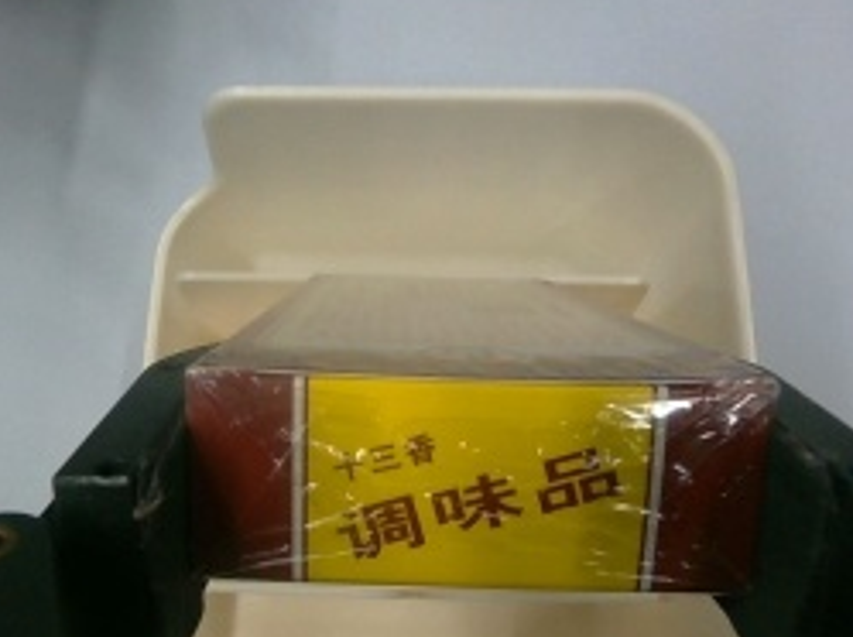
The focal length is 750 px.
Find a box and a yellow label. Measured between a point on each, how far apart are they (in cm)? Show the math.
Box: pixel (460, 433), depth ≈ 7.5 cm
Yellow label: pixel (474, 477), depth ≈ 7.5 cm
Difference in the image plane ≈ 0.5 cm
Depth difference = 7.5 - 7.5 = 0.0 cm
Straight-line distance = sqrt(difference in the image plane^2 + depth difference^2) = sqrt(0.5^2 + 0.0^2) = 0.5 cm
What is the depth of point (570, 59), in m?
0.284
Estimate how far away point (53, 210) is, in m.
0.271
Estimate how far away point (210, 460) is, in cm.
7.8
